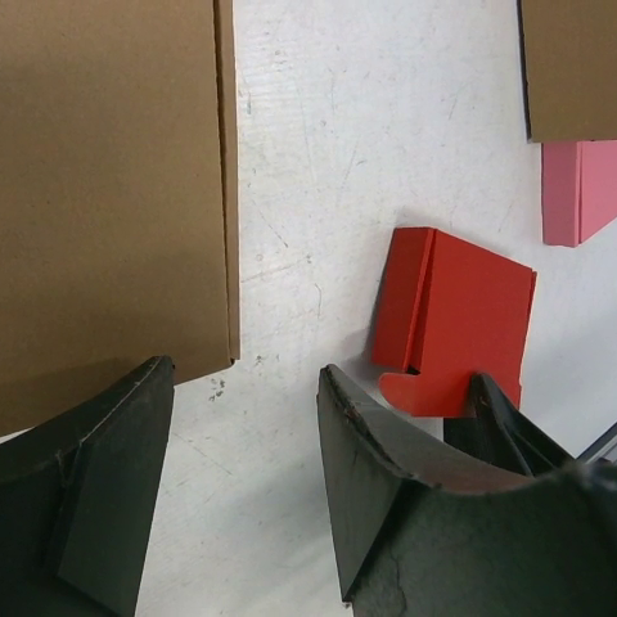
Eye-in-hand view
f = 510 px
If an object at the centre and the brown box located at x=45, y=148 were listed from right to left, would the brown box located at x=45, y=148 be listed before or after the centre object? After.
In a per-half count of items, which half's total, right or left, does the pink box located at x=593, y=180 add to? Right.
